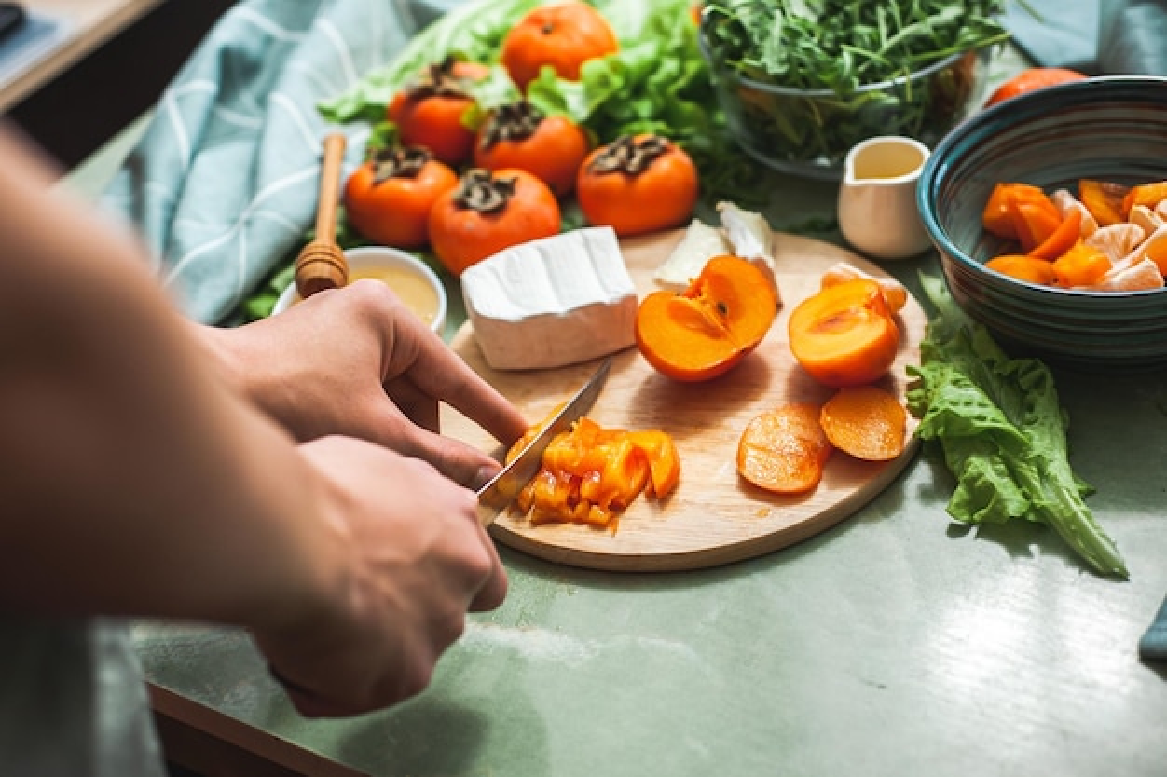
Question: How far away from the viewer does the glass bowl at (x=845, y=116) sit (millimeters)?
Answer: approx. 1154 mm

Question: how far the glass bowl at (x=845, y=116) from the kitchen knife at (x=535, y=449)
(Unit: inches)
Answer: approx. 13.2 in

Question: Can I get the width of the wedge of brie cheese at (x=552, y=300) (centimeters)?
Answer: approx. 10.2 cm

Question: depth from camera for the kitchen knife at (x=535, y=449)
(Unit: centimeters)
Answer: approx. 98.6 cm

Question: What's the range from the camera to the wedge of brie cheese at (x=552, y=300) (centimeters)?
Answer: approx. 108.0 cm

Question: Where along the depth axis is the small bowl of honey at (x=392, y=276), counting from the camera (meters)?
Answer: approx. 1.183 m

